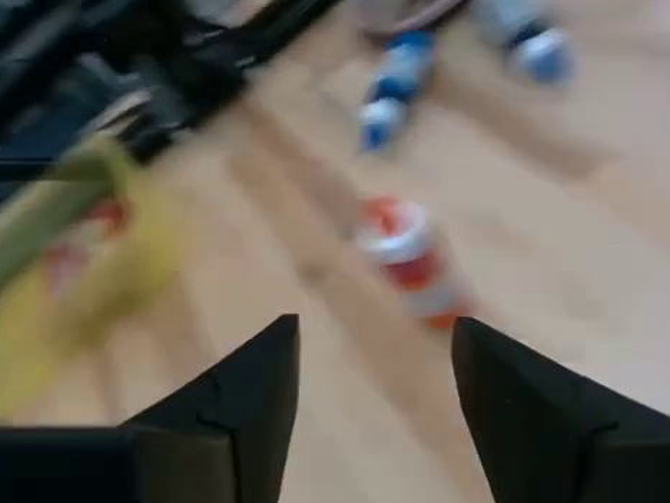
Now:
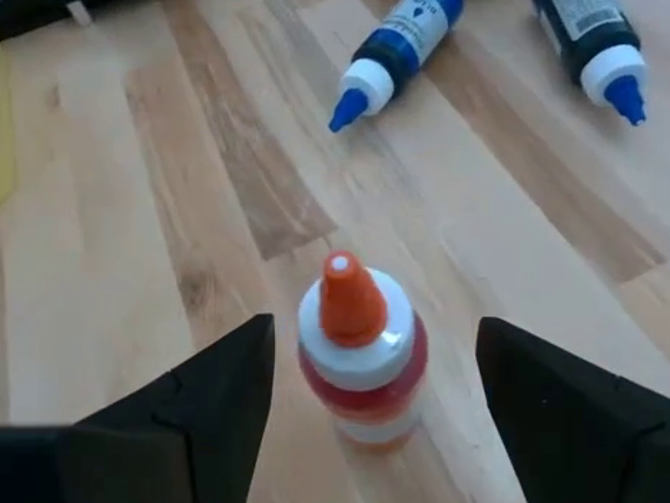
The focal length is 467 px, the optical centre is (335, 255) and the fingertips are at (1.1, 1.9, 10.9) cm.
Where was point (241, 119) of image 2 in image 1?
[310, 166]
